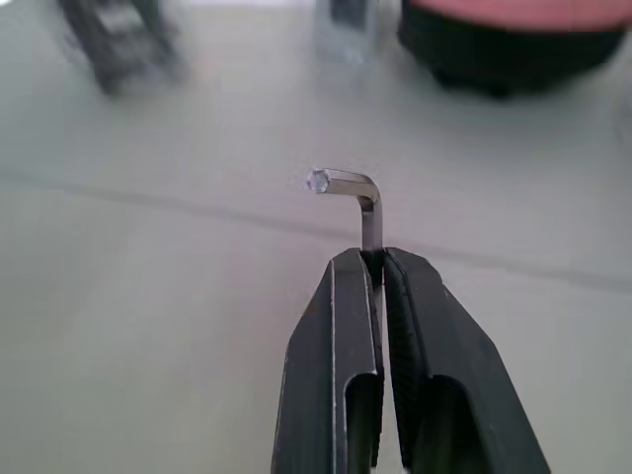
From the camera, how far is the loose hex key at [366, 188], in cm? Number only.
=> 9.4
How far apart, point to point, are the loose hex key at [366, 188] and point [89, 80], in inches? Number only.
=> 14.8
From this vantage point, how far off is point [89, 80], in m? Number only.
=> 0.365
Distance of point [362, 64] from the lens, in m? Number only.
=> 0.369
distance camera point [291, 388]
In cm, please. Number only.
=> 5.8
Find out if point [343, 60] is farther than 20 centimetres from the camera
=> yes
